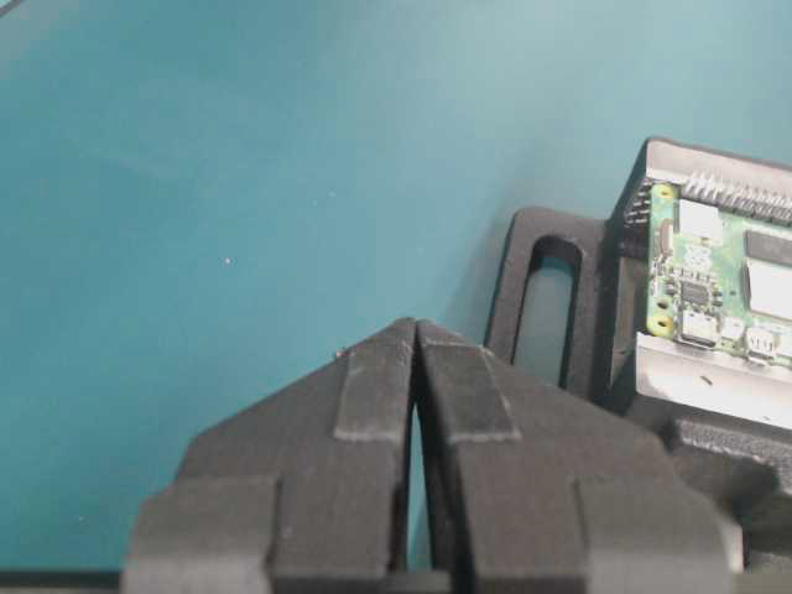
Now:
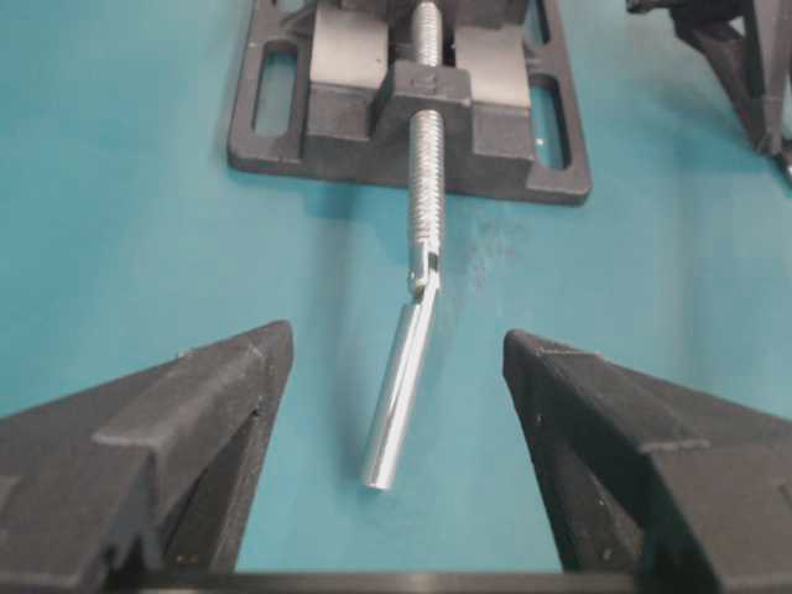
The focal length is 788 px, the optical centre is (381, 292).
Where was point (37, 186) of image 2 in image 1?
out of view
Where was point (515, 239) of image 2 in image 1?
out of view
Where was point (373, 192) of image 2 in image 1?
out of view
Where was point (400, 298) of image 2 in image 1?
out of view
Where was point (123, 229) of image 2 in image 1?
out of view
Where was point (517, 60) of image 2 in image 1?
out of view
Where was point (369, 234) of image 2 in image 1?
out of view
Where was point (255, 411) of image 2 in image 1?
on the gripper
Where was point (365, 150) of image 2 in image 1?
out of view
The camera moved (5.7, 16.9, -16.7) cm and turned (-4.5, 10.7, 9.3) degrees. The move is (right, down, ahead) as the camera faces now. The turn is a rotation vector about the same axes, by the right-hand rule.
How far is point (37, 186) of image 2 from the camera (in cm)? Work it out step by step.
In image 1: out of view, so can't triangulate
Depth ≈ 33.0 cm
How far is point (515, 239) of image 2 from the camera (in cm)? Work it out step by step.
In image 1: out of view, so can't triangulate
Depth ≈ 35.3 cm
